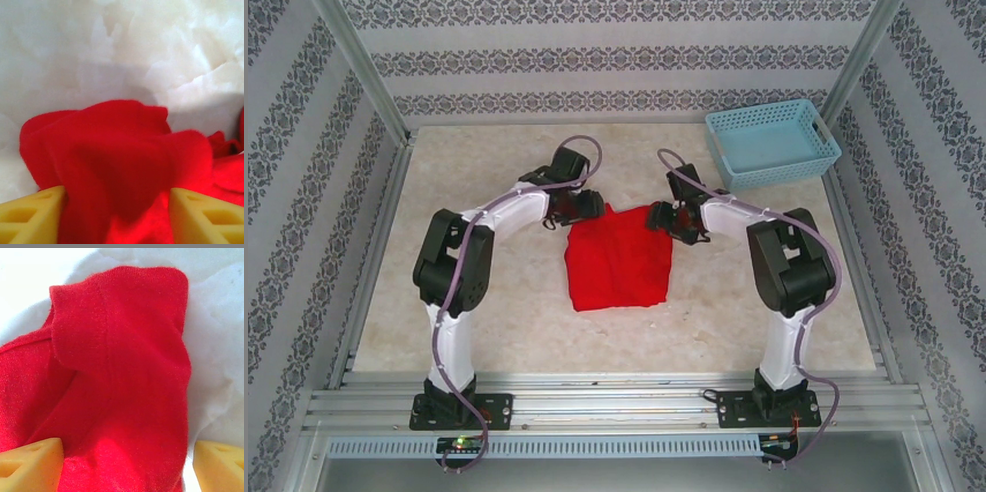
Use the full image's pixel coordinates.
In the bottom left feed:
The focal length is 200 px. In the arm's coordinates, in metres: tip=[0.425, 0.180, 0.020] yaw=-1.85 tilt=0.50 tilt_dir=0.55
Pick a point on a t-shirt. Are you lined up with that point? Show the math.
T-shirt: pixel (118, 349)
Going straight down, the gripper lands at: (129, 447)
Gap right in the picture ≈ -0.002 m
Gap up in the picture ≈ 0.045 m
Picture right, in the arm's axes = (cos(yaw), sin(yaw)) = (cos(-1.85), sin(-1.85)) = (-0.276, -0.961)
Picture up, in the arm's axes = (-sin(yaw), cos(yaw)) = (0.961, -0.276)
Move = gap right · picture right + gap up · picture up = -0.002 · (-0.276, -0.961) + 0.045 · (0.961, -0.276) = (0.044, -0.010) m
New position = tip + move = (0.425, 0.180) + (0.044, -0.010) = (0.469, 0.170) m
Length of the move = √(0.044² + (-0.010)²) = 0.045 m
Lined up (within 0.02 m)? 0.045 ≥ 0.02, so no
